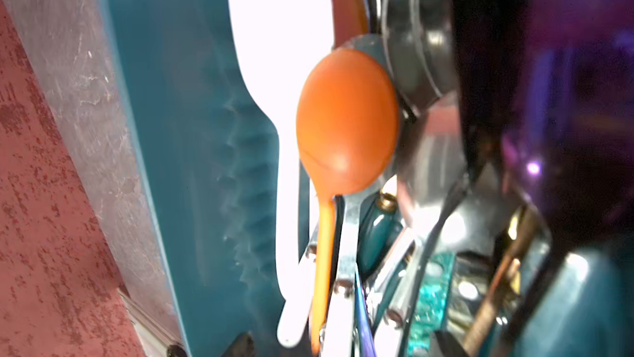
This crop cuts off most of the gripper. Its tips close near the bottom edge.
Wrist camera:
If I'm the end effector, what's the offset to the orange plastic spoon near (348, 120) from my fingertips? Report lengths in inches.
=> 0.0 inches to the right, 2.2 inches up, 1.2 inches forward
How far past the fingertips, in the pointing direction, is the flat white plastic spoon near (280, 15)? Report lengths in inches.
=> 2.3 inches
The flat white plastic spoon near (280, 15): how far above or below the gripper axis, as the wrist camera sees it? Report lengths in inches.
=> 3.2 inches up
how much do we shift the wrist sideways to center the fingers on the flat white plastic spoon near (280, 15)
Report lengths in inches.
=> 0.9 inches to the left
